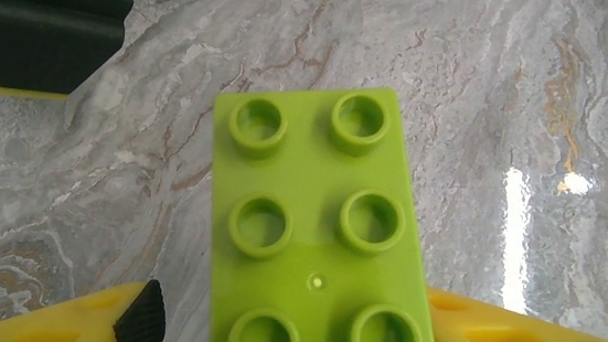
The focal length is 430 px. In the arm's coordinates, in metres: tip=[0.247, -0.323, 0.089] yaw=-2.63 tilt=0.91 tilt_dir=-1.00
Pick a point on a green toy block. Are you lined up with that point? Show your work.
Green toy block: at (321, 322)
Going straight down, the gripper lands at: (273, 306)
Gap right in the image ≈ 0.010 m
Gap up in the image ≈ -0.005 m
Image right, in the arm's axes = (cos(yaw), sin(yaw)) = (cos(-2.63), sin(-2.63)) = (-0.872, -0.490)
Image up, in the arm's axes = (-sin(yaw), cos(yaw)) = (0.490, -0.872)
Move = gap right × image right + gap up × image up = 0.010 × (-0.872, -0.490) + (-0.005) × (0.490, -0.872) = (-0.011, -0.001) m
Target = tip + move = (0.247, -0.323) + (-0.011, -0.001) = (0.236, -0.324) m
Distance to move = √((-0.011)² + (-0.001)²) = 0.011 m
Lined up (within 0.02 m)? 0.011 < 0.02, so yes
